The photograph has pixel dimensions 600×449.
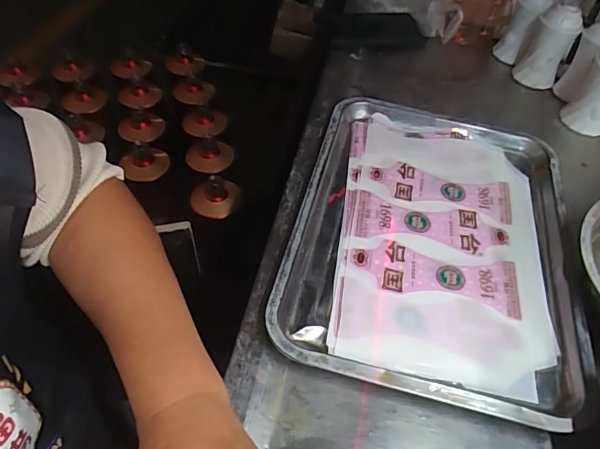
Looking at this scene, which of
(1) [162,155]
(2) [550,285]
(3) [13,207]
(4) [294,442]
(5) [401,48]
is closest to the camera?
(3) [13,207]

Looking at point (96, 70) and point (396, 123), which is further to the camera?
point (96, 70)

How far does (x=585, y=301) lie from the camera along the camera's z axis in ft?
1.283

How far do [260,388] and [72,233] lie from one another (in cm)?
17.3

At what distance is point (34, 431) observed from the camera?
0.288 metres

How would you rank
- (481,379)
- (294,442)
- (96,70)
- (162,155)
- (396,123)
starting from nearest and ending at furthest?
(294,442) → (481,379) → (396,123) → (162,155) → (96,70)

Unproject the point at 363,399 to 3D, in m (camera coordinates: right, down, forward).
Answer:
(0.047, 0.131, 0.345)

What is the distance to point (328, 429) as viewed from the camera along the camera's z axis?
1.081 ft

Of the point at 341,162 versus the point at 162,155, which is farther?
the point at 162,155

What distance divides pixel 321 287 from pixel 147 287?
0.158 m

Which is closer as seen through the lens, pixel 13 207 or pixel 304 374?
pixel 13 207

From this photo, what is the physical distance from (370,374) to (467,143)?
0.323m

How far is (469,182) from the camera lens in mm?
503

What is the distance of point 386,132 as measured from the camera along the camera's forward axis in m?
0.547

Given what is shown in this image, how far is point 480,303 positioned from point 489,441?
0.115 m

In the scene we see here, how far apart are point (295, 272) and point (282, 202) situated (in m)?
0.088

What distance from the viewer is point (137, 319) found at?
0.920 feet

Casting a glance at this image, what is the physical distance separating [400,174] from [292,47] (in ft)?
1.847

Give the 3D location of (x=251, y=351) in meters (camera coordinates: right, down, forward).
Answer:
(-0.037, 0.098, 0.355)

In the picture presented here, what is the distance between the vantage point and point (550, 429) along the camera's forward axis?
0.323 meters

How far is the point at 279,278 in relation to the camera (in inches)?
15.09

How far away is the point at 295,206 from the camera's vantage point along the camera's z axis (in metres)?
0.455

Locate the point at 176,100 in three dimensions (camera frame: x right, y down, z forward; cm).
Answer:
(-24.2, -24.4, 91.4)
